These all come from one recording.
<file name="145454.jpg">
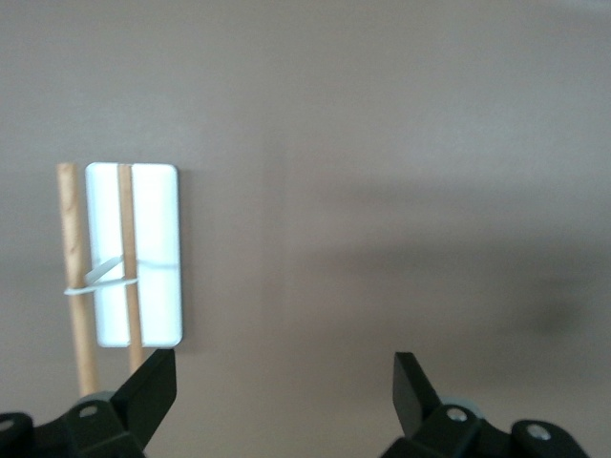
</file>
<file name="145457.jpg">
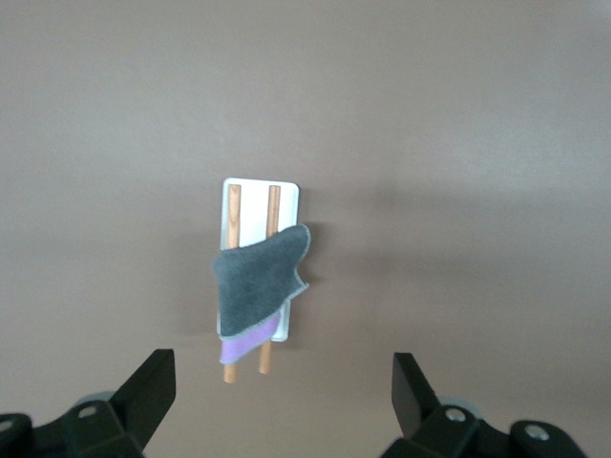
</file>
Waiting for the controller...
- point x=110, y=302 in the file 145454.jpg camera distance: 47.7 centimeters
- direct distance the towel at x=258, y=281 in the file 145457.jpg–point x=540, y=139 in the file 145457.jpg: 44.3 centimeters
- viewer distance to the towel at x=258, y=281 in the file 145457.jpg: 43.5 centimeters
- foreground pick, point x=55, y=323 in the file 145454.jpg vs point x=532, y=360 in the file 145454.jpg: point x=55, y=323 in the file 145454.jpg
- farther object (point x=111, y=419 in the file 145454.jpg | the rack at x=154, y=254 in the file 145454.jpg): the rack at x=154, y=254 in the file 145454.jpg
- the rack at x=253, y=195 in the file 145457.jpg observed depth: 52.6 centimeters
